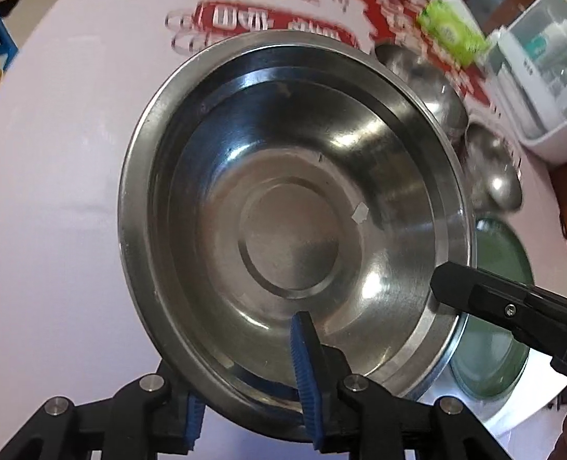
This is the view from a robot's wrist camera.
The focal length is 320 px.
Question: Give me the range from the camera to the spot at (x=39, y=214). I need it in millimeters.
Answer: 183

Question: Point to the pink printed tablecloth.
Answer: (x=53, y=181)

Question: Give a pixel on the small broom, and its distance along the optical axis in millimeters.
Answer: not in this picture

